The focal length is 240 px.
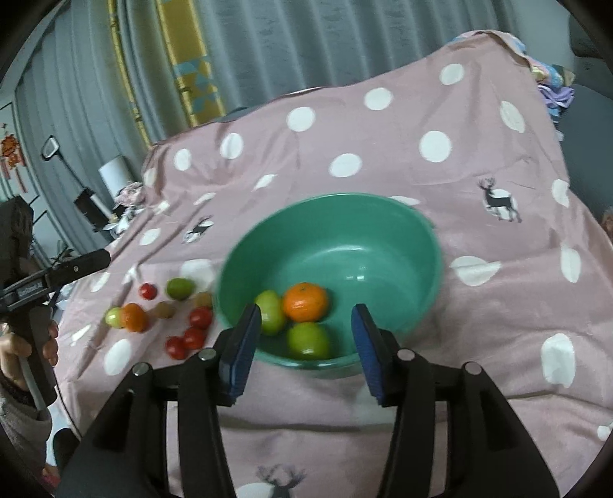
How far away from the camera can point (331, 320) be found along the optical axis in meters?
0.238

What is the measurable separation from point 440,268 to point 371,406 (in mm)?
124

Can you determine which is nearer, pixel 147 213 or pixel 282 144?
pixel 282 144

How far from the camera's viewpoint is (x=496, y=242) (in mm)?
257

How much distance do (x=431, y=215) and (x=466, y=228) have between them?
0.194ft

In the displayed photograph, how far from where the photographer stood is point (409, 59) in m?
0.657

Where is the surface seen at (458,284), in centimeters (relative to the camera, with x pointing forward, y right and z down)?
(22.1, 16.7, 3.8)

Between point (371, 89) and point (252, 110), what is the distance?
0.334 meters

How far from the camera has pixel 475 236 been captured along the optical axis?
0.272 metres

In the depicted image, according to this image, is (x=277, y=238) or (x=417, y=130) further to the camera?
(x=417, y=130)

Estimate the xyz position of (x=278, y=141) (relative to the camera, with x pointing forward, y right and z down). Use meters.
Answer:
(0.549, -0.075, -0.276)

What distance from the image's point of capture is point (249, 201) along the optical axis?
504mm

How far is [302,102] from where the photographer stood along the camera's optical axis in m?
0.518

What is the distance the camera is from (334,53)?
70.0cm

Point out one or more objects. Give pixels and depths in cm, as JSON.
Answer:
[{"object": "teal bowl", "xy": [383, 245], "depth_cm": 26.8}, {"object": "cloth", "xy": [459, 184], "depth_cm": 36.2}]

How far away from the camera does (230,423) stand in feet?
0.512

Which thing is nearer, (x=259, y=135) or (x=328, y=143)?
(x=328, y=143)

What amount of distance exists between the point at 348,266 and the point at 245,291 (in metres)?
0.126
